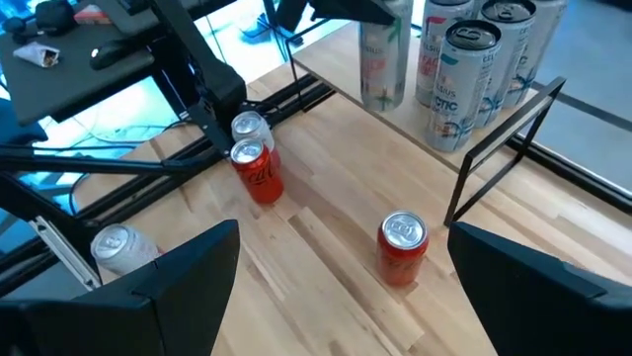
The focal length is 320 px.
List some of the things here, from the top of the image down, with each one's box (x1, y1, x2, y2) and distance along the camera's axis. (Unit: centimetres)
1. silver soda can: [359, 0, 414, 112], 34.6 cm
2. silver soda can: [415, 0, 474, 107], 37.5 cm
3. silver soda can: [475, 0, 536, 128], 33.2 cm
4. silver soda can: [504, 0, 568, 108], 34.9 cm
5. silver soda can: [426, 20, 501, 152], 31.2 cm
6. crumpled white wrapper: [13, 42, 60, 68], 90.2 cm
7. red soda can: [230, 138, 284, 204], 51.2 cm
8. red soda can: [377, 211, 429, 286], 39.2 cm
9. silver soda can: [91, 224, 162, 276], 44.2 cm

